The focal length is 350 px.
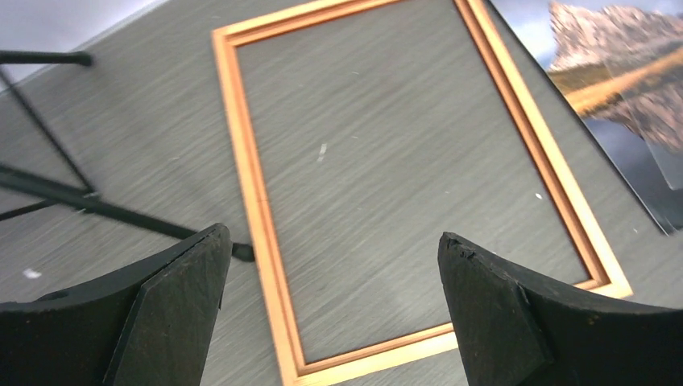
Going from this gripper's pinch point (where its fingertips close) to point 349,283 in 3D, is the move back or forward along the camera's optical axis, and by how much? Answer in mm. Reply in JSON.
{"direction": "forward", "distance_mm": 208}

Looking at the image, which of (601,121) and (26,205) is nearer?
(601,121)

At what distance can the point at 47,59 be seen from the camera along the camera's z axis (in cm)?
39.6

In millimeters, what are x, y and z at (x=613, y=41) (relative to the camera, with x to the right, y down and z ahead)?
(326, -183, 412)

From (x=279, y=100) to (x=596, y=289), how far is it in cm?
39.2

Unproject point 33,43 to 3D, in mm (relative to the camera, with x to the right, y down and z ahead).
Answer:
(-408, -200, 457)

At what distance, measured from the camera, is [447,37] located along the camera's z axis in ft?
1.43

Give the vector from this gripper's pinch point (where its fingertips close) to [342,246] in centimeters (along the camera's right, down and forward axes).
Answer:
(0.5, 3.7, 22.0)

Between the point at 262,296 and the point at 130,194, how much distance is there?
20.2 centimetres

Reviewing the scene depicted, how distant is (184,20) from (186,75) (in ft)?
0.30

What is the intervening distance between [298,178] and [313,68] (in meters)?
0.15

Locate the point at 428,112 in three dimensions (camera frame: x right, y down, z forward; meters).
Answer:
(0.103, -0.095, 0.407)

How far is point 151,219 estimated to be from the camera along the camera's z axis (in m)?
0.30

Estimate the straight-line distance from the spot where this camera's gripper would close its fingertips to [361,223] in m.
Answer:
0.23

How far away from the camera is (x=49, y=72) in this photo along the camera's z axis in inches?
18.48

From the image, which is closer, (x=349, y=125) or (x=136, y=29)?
(x=349, y=125)

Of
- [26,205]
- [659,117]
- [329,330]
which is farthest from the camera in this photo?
[26,205]

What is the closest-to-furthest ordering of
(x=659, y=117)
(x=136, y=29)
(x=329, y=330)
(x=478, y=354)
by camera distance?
(x=478, y=354), (x=329, y=330), (x=659, y=117), (x=136, y=29)

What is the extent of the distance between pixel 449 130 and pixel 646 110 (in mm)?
216

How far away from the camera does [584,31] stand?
0.42 meters

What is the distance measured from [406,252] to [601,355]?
30.7cm

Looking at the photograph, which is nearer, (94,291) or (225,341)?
(94,291)

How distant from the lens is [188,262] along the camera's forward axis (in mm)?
106

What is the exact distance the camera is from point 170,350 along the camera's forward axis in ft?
0.31

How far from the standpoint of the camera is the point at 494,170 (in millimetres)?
380

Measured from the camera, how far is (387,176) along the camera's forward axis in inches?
15.28

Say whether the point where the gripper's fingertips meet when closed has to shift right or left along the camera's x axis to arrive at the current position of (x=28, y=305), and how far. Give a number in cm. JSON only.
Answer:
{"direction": "left", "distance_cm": 4.8}
